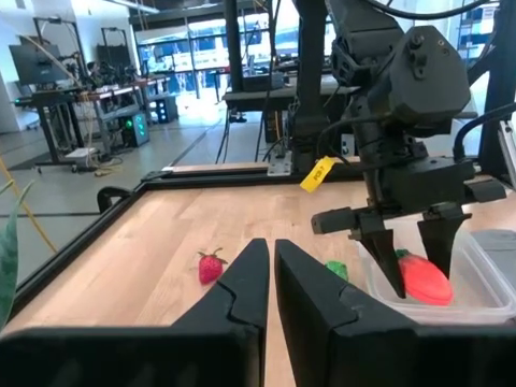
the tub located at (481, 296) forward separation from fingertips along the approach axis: 20.9 centimetres
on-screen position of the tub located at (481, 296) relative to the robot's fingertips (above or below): Below
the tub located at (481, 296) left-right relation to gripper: Right
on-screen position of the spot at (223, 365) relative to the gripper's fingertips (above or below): Below
